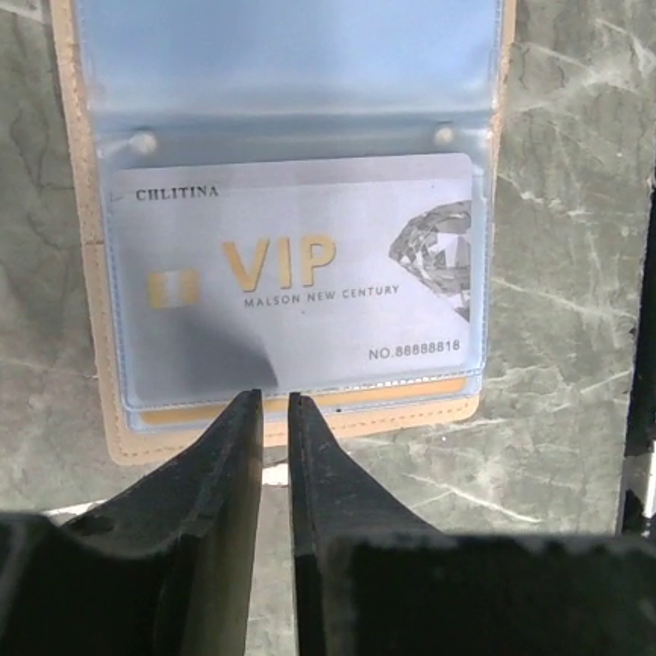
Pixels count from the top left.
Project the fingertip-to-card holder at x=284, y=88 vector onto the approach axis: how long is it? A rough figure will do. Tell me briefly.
53 mm along the approach axis.

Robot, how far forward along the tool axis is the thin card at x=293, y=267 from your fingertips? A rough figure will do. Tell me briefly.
Close to 29 mm.

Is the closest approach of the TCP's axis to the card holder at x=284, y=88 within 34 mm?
no

